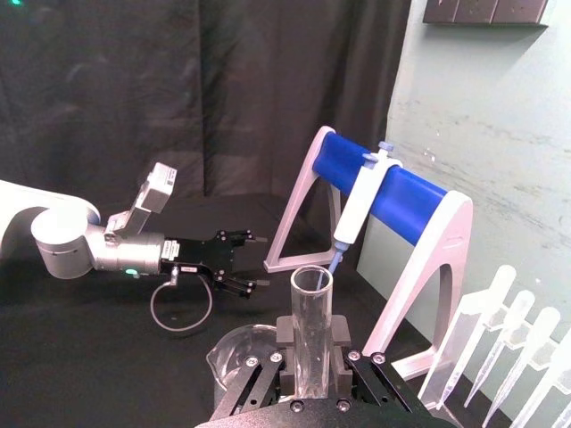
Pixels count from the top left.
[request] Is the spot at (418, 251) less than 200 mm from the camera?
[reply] No.
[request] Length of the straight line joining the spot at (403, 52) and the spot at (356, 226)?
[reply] Roughly 63.2 cm in a straight line.
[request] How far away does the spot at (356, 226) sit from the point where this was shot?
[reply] Maybe 45.8 cm.
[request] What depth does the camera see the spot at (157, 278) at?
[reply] It's roughly 60.1 cm from the lens.
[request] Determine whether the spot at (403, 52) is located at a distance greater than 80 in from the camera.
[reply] No.
